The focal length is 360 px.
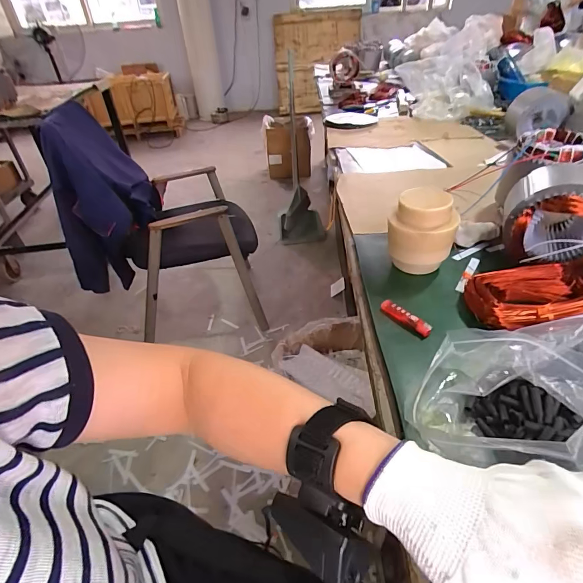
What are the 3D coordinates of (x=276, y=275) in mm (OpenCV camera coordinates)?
(-88, -91, 2065)

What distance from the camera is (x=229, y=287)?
228.3 cm

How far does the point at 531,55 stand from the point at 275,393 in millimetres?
2264

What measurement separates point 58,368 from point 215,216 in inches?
48.26

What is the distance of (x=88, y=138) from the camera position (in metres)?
1.393

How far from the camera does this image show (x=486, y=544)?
15.7cm

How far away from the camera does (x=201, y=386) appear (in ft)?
0.922

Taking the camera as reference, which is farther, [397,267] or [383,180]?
[383,180]

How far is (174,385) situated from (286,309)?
5.228 ft

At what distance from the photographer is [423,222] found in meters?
0.609

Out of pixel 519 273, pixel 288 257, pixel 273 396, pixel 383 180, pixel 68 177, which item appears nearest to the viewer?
pixel 273 396

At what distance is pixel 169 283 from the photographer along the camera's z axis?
7.342 ft

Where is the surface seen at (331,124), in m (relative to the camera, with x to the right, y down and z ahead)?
(0.177, -0.728, 1.581)

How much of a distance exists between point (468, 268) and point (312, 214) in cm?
195.8

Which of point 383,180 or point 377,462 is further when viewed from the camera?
point 383,180

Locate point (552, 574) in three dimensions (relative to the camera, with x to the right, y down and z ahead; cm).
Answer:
(10.3, 11.2, 14.3)

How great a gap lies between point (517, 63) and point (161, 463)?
7.927ft

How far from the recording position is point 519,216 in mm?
602

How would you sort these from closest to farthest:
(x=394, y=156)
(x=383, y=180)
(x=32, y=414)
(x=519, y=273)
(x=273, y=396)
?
(x=32, y=414)
(x=273, y=396)
(x=519, y=273)
(x=383, y=180)
(x=394, y=156)

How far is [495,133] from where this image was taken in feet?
4.961

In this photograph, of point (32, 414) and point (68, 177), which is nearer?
point (32, 414)

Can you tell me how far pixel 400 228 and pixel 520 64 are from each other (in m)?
1.852

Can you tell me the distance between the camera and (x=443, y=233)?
0.590m
